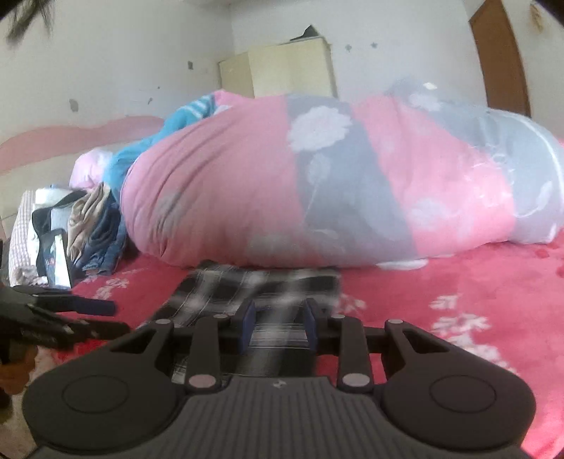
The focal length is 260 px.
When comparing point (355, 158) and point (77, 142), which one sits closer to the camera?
point (355, 158)

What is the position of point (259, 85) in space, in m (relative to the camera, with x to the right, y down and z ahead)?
(-0.192, -1.428, 2.088)

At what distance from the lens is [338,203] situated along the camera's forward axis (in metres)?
0.360

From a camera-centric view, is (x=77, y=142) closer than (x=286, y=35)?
Yes

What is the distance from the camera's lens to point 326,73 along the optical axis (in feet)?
6.293

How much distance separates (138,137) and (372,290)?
163.1 centimetres

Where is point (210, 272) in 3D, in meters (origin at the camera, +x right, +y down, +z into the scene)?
(-0.096, 0.043, 0.352)

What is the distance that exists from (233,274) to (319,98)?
39.4 centimetres

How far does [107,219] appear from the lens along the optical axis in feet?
1.872

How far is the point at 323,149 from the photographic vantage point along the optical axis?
39.2 centimetres

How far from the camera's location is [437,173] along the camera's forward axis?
13.02 inches

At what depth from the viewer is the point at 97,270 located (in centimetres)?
52.4

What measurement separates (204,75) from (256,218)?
2.188 metres

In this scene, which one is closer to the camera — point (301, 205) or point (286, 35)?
point (301, 205)

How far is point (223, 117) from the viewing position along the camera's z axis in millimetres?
486

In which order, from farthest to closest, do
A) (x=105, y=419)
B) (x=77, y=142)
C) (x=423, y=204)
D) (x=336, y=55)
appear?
(x=336, y=55) → (x=77, y=142) → (x=423, y=204) → (x=105, y=419)

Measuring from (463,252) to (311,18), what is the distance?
2.751 metres

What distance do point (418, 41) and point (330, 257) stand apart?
258.7 centimetres

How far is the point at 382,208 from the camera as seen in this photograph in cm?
34.5

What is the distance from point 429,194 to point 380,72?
7.656 feet

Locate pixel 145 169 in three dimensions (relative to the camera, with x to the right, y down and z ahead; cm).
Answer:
(-28.4, -15.2, 48.2)

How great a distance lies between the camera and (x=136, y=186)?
495 millimetres

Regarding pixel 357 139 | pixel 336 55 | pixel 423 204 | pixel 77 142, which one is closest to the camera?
pixel 423 204
